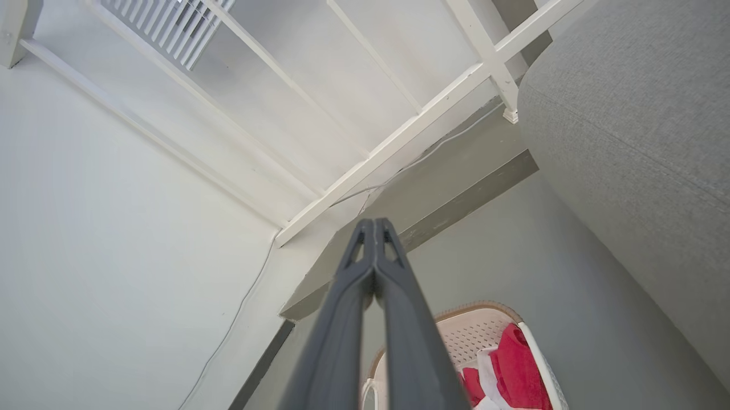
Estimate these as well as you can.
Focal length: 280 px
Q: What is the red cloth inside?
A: a basket
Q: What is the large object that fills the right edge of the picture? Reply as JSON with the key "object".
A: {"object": "grey upholstered furniture"}
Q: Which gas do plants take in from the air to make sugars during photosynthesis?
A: Plants take in carbon dioxide.
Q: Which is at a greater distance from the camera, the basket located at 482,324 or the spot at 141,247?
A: spot at 141,247
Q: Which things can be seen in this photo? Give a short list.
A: gripper, basket, cloth, grey upholstered furniture, white frame, cable, vent
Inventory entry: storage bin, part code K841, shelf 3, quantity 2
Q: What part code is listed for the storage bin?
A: K841
